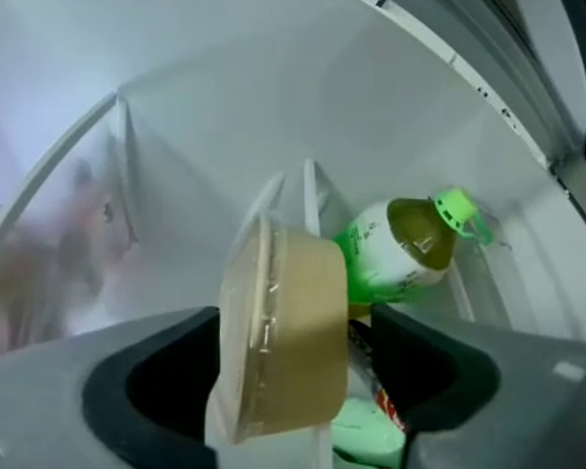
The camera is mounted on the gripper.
depth order the spot at pixel (386,269) vs the spot at pixel (427,21) - farther	the spot at pixel (386,269)
the spot at pixel (145,151) vs the spot at pixel (291,317) closest	the spot at pixel (291,317)
range offset the spot at pixel (458,147) behind the spot at pixel (478,59)	8 cm
distance from camera to the spot at pixel (454,204)	17 cm
line length the spot at pixel (386,269) to the spot at pixel (458,147)	16 cm
